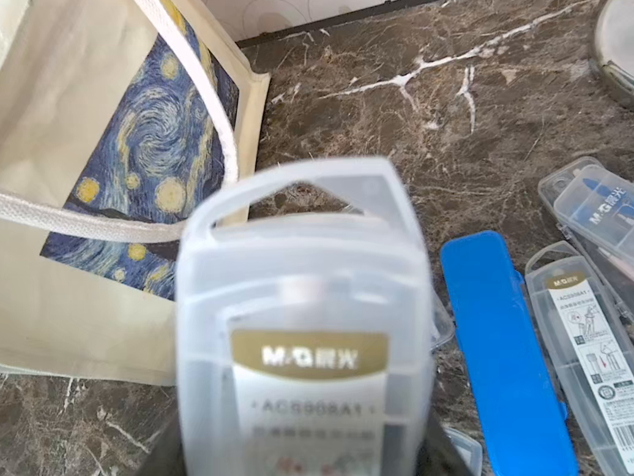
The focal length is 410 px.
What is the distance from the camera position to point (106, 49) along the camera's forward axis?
0.25m

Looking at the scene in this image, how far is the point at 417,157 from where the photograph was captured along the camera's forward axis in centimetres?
39.2

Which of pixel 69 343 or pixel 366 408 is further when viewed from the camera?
pixel 69 343

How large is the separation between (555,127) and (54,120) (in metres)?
0.37

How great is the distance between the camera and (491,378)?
0.30 m

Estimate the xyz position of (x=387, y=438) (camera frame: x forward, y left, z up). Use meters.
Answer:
(0.075, -0.012, -0.032)

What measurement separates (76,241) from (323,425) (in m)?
0.27

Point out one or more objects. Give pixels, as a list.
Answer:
- clear labelled case (303, 313)

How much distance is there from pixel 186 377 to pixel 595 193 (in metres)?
0.30

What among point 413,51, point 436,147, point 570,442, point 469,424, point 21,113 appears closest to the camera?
point 21,113

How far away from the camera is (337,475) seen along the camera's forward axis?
7.5 centimetres

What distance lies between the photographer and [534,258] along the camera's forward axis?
0.32 meters

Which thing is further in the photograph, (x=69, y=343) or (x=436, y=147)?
(x=436, y=147)

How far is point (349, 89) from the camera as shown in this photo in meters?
0.46

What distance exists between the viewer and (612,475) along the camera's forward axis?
262 mm

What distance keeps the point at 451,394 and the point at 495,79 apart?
0.26 meters

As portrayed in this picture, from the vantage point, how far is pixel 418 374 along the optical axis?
2.95 inches

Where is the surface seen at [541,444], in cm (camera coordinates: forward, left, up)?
(28.0, -14.2, -12.0)
